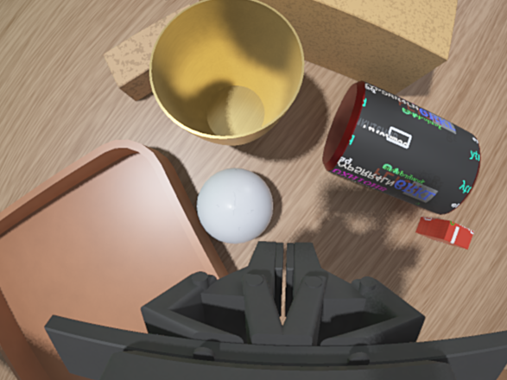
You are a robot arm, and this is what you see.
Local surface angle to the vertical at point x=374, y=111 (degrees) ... 79
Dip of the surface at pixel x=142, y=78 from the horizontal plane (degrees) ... 89
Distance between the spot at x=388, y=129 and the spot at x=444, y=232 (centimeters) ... 10
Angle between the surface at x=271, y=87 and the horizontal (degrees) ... 81
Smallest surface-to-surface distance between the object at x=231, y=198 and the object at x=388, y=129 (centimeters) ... 5
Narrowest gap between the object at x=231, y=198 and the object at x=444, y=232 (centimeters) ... 13
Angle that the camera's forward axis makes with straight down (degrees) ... 0
